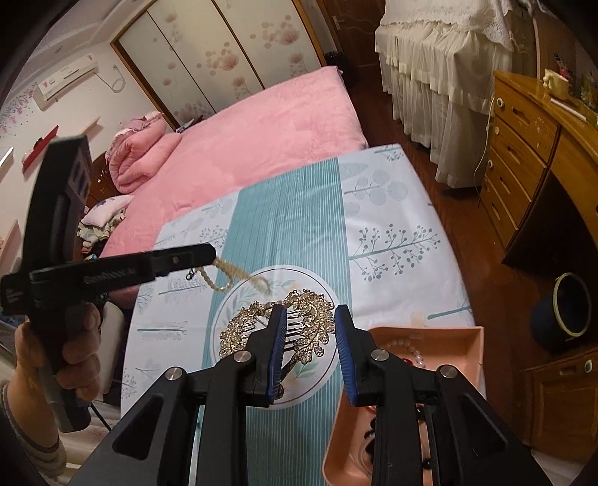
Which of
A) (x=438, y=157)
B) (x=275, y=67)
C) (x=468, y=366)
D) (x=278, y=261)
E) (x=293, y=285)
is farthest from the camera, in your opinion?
(x=275, y=67)

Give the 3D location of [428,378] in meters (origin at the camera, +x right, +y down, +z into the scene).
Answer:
(0.044, 0.044, 0.068)

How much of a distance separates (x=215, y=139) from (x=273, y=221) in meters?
1.174

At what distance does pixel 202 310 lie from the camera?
35.4cm

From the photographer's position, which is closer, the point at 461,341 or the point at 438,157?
the point at 461,341

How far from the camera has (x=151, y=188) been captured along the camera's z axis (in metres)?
1.266

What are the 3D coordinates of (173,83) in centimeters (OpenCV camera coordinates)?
(-165.4, -212.5, 181.0)

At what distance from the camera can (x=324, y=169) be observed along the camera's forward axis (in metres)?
0.426

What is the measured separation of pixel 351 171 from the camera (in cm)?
39.8

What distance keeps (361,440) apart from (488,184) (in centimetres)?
107.9

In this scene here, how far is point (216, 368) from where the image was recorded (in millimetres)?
71

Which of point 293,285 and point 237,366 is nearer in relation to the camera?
point 237,366

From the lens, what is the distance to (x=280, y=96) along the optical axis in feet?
4.058

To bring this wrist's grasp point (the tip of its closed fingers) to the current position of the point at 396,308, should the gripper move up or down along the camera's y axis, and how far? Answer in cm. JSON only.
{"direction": "down", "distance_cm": 2.3}

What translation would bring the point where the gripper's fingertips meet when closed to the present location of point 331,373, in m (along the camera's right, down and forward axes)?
(0.025, 0.095, 0.109)

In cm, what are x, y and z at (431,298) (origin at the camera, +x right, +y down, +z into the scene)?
(14.4, 4.8, 24.1)

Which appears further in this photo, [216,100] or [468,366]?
[216,100]

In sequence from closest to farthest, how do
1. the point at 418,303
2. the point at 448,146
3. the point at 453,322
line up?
1. the point at 453,322
2. the point at 418,303
3. the point at 448,146

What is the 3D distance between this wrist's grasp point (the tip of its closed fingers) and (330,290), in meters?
0.167

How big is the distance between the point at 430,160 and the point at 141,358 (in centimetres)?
149.7

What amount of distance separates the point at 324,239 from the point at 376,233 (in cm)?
7.7

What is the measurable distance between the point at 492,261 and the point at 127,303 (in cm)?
181.4

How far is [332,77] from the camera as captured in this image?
3.785 ft

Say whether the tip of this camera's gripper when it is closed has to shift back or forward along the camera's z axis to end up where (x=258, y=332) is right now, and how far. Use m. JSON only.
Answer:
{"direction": "back", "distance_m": 0.031}

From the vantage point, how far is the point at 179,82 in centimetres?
182.0

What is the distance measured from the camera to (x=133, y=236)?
96.7 centimetres

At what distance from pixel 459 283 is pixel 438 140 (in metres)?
1.059
